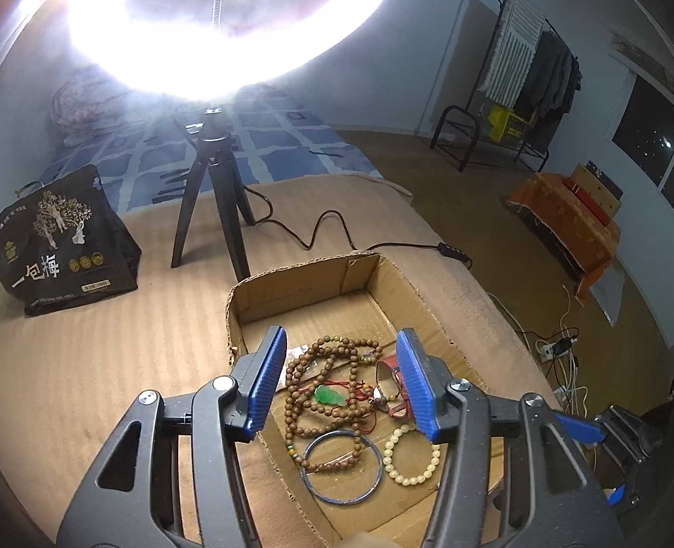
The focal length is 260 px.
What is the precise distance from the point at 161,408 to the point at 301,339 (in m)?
0.200

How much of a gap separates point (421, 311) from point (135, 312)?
12.45 inches

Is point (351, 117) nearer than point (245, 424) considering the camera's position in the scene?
No

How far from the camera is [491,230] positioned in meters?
1.119

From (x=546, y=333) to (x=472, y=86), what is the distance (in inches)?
77.56

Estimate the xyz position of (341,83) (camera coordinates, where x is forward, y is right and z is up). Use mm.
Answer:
(1320, 24, 1163)

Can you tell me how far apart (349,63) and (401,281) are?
5.177 ft

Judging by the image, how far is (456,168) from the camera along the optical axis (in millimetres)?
1533

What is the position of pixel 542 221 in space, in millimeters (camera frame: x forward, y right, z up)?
(1140, 1165, 288)

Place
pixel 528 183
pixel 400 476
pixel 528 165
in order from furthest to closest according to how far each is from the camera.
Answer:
pixel 528 165 → pixel 528 183 → pixel 400 476

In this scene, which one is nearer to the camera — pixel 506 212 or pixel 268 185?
pixel 268 185

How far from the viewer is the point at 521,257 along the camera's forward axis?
3.382 feet

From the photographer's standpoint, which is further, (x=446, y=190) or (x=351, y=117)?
(x=351, y=117)

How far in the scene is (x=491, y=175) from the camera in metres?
1.640

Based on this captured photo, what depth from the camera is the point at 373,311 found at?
298 millimetres

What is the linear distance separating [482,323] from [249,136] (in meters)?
0.658

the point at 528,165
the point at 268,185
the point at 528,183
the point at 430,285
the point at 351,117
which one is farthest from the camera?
the point at 528,165

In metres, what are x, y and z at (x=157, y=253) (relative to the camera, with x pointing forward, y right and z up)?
(0.297, -0.242, 0.026)

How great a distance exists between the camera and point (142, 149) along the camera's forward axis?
493 mm

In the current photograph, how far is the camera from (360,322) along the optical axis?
0.937 feet

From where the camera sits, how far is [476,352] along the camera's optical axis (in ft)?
0.948

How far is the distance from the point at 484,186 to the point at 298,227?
1555 mm

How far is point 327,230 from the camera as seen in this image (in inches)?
15.01
